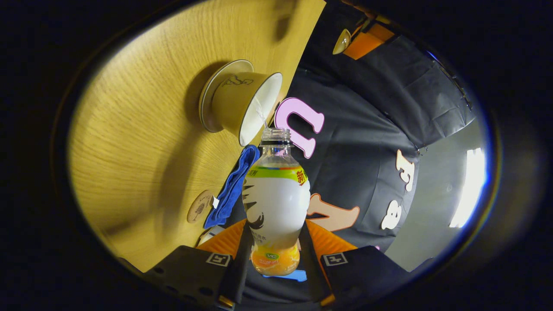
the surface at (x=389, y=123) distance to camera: 0.806 metres.
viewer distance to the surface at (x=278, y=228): 0.097 metres.
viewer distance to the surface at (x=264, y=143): 0.113 metres.
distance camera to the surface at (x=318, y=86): 0.708 metres.
